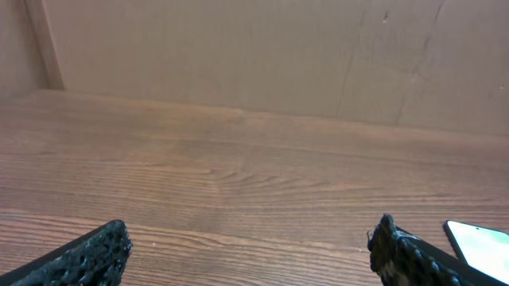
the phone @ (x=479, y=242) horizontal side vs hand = Right.
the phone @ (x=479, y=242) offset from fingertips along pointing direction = 154 millimetres.
